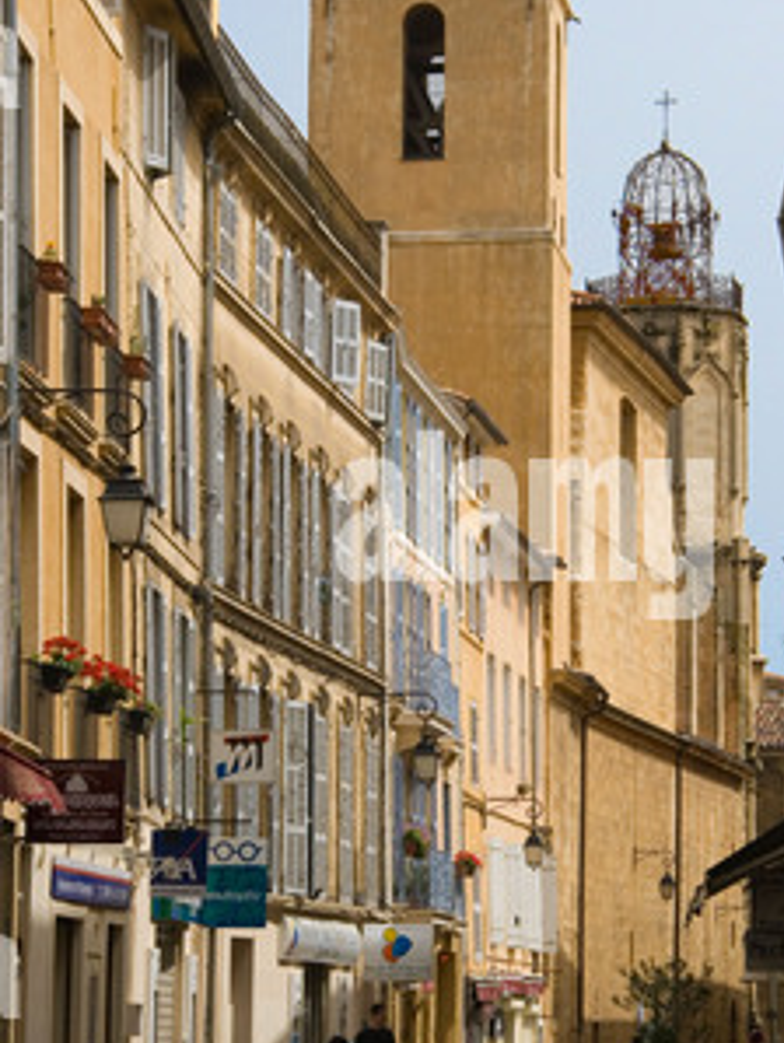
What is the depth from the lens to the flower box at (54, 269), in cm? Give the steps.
Edge pixels: (40, 254), (66, 295)
Actual span parallel to the image plane ≈ 35.4 cm
Span in the image = √((66 − 40)² + (295 − 254)²) = 49 px
Focal length ≈ 3520 px
Distance = focal length × actual span / span in the image = 3520 × 35.4 / 49 = 2543.0 cm
